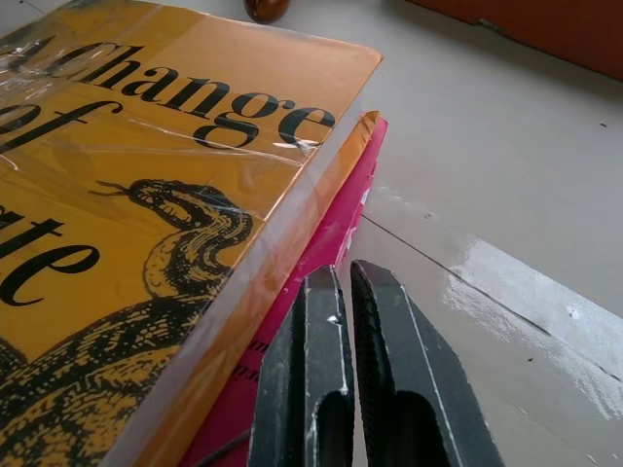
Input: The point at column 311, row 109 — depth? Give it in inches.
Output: Roughly 5.2 in
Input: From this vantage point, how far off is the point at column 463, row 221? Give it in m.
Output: Roughly 0.159 m
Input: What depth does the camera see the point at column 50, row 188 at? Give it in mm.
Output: Roughly 117 mm
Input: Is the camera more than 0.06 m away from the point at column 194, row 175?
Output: Yes
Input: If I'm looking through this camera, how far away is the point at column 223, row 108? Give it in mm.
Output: Roughly 135 mm
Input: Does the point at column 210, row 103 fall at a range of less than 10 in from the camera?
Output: Yes
